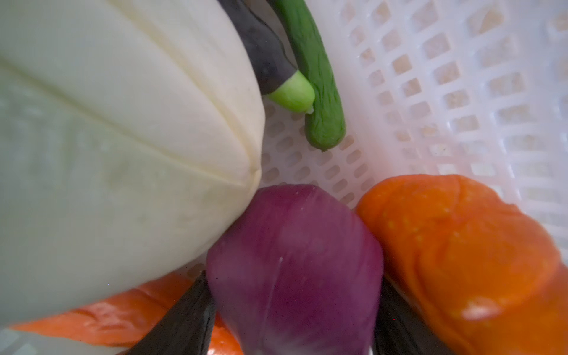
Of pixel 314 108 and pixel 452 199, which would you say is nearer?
pixel 452 199

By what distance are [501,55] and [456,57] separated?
1.2 cm

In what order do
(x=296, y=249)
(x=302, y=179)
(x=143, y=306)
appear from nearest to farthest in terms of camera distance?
1. (x=296, y=249)
2. (x=143, y=306)
3. (x=302, y=179)

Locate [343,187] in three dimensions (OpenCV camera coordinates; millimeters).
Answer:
(34, 10, 118)

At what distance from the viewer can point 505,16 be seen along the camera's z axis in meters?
0.06

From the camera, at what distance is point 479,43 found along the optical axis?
0.211ft

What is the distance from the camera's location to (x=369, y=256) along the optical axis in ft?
0.20

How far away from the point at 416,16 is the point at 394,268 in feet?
0.28

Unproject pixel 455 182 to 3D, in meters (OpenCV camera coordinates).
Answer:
(0.060, 0.005, 0.070)

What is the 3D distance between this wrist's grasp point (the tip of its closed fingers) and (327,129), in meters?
0.07

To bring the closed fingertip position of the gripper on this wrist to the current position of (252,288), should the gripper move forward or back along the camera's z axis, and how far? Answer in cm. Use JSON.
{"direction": "back", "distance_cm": 3.6}

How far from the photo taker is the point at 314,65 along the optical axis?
0.09 meters

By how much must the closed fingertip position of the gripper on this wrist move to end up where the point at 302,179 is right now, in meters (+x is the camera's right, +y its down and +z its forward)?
(0.010, -0.045, 0.022)

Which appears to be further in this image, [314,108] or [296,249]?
[314,108]

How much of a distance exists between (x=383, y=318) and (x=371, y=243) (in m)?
0.02

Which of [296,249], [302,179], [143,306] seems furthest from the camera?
[302,179]

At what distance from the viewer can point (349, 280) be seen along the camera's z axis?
0.186 feet

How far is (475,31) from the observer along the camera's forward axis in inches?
2.50

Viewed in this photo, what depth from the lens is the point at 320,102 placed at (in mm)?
96

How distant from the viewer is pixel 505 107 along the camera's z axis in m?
0.07

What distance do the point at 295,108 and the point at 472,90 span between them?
6.8 cm

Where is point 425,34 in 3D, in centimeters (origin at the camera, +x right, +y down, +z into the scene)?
(5.1, -4.6, 7.3)

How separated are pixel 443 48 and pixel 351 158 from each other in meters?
0.06

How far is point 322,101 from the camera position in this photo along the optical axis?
9.5cm

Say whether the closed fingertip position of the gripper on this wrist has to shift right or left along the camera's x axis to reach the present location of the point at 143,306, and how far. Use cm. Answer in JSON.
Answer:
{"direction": "left", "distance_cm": 5.7}

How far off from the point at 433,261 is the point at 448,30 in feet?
0.23

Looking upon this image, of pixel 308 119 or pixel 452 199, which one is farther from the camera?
pixel 308 119
